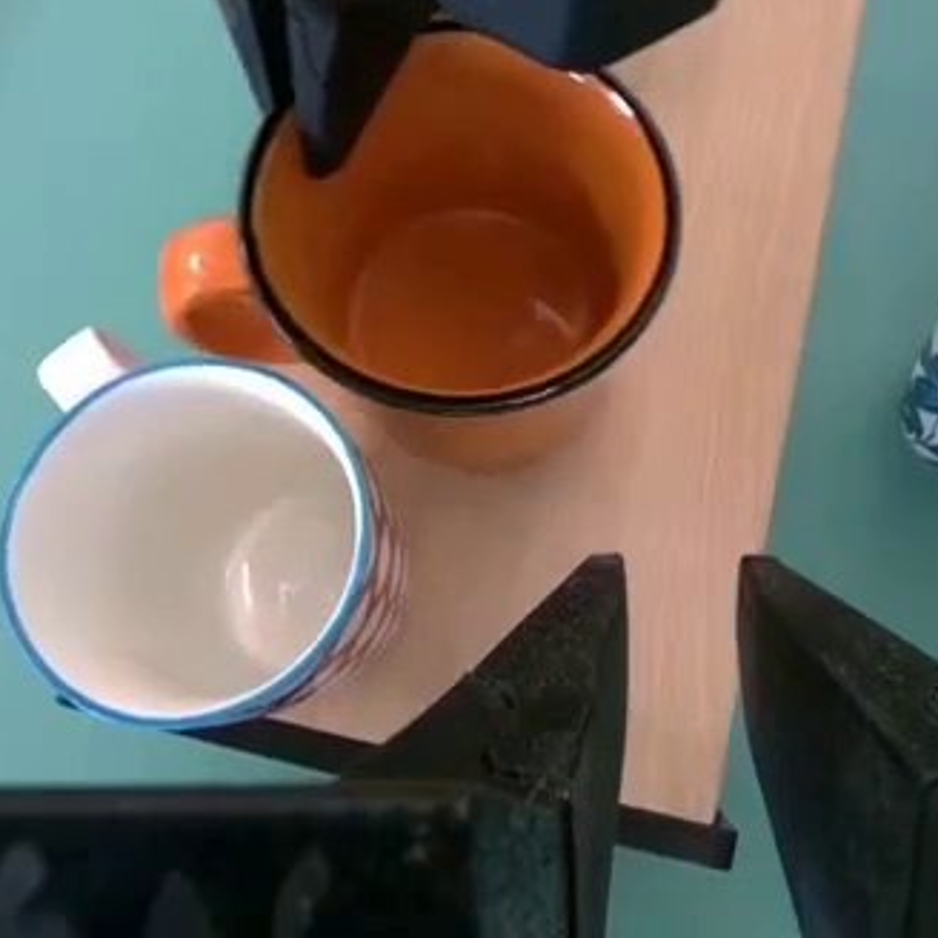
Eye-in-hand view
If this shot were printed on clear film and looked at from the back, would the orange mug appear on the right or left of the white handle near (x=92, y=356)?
left
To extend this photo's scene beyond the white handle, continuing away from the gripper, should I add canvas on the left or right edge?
left
